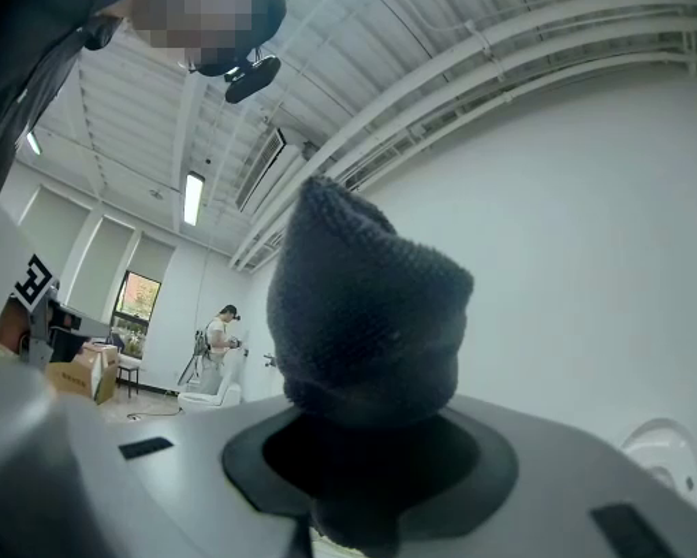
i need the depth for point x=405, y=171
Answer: approx. 1.36m
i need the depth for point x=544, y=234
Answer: approx. 0.57m
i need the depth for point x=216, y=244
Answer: approx. 3.55m
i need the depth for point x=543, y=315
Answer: approx. 0.50m
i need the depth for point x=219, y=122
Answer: approx. 1.48m
